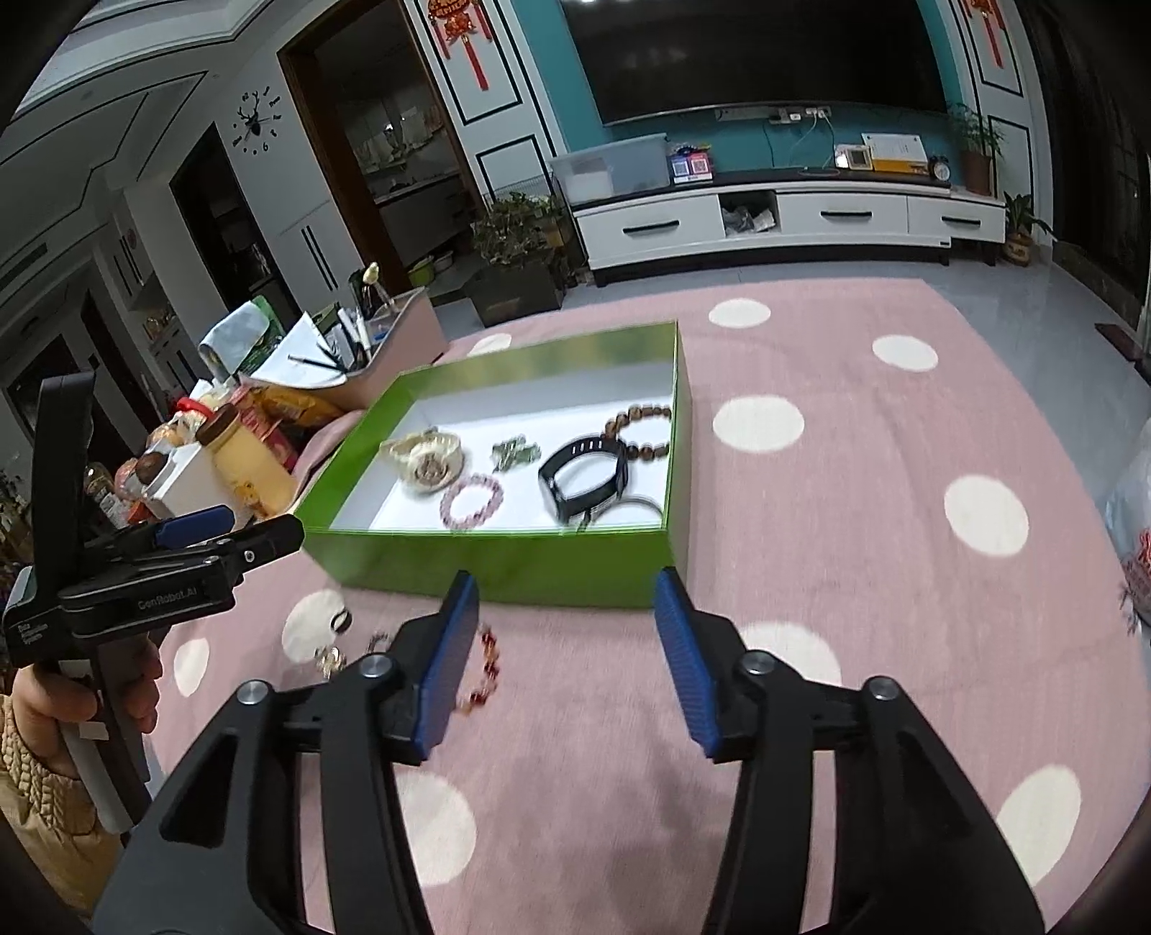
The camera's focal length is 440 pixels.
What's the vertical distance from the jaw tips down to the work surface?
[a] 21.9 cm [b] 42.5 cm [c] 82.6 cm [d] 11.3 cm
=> d
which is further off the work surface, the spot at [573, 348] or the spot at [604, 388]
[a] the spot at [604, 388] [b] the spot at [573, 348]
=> b
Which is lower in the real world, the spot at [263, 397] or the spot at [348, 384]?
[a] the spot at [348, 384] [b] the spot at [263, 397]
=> a
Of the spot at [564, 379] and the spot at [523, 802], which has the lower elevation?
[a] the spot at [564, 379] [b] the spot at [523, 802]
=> b
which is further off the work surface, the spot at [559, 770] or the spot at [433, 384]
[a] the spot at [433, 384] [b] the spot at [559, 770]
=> a
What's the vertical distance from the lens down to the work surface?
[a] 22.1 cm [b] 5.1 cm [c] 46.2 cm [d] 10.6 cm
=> a
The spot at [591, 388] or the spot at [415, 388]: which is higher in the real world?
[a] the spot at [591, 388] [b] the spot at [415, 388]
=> b
